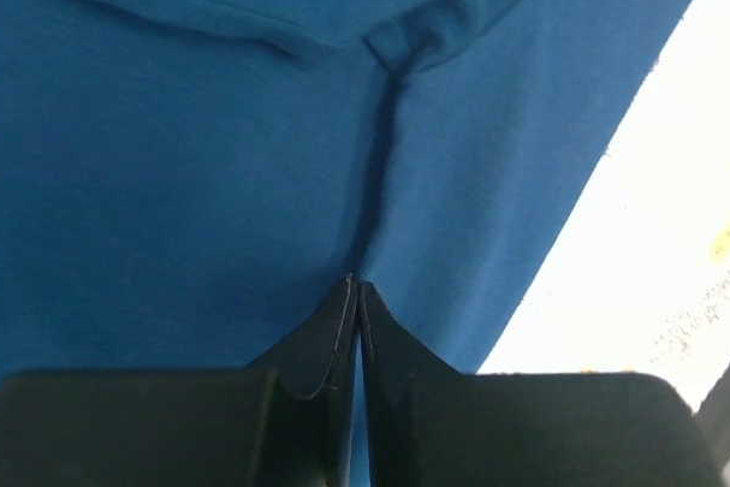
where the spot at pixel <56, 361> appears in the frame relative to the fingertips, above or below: Below.
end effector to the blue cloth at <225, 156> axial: 1.5 centimeters.
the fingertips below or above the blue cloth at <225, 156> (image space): Below.
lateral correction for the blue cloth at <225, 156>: Left.
